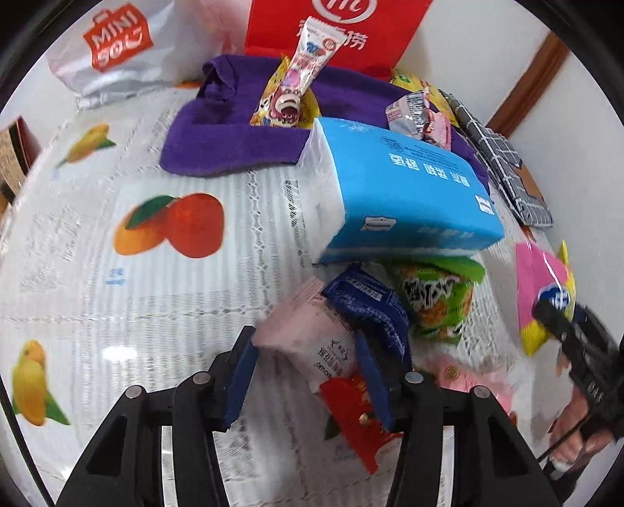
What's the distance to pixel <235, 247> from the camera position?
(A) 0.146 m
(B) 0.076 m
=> (A)
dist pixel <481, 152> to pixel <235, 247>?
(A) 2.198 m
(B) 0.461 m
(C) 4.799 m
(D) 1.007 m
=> (B)
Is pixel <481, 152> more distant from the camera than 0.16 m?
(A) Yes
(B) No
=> (A)
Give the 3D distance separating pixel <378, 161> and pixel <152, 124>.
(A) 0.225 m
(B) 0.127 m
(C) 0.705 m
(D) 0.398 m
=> (A)
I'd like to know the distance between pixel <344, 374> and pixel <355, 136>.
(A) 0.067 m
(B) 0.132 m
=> (B)
